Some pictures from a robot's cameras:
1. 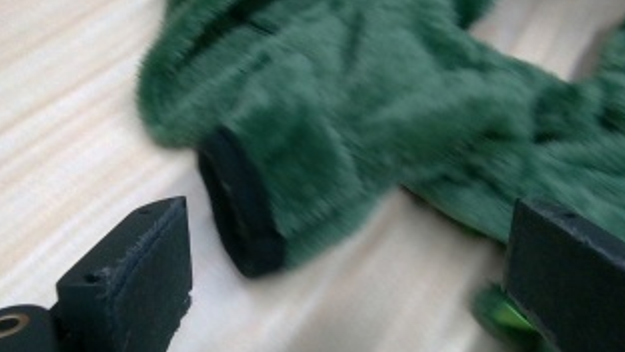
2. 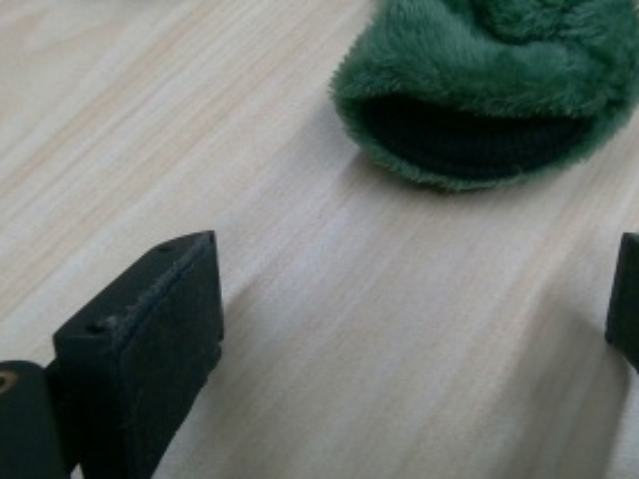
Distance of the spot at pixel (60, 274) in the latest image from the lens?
116 millimetres
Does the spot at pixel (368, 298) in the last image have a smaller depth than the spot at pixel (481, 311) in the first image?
Yes
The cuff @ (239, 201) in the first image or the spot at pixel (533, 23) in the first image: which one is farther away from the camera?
The spot at pixel (533, 23) in the first image
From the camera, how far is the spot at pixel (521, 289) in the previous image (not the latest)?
91 millimetres
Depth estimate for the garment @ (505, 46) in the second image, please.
98 millimetres
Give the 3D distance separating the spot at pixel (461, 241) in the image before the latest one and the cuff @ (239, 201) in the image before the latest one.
90 millimetres
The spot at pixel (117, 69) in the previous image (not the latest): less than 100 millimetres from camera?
No
